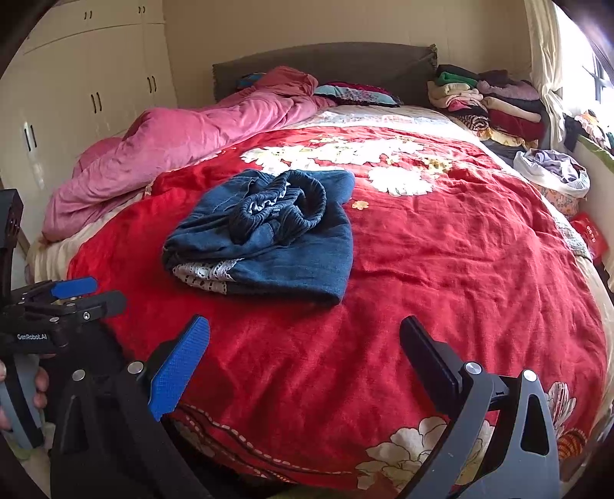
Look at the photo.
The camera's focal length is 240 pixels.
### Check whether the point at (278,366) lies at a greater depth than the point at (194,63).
nope

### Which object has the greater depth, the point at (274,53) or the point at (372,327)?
the point at (274,53)

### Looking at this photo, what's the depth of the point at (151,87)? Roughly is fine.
about 1.7 m

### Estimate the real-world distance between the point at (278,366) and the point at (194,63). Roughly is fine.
about 3.0 m

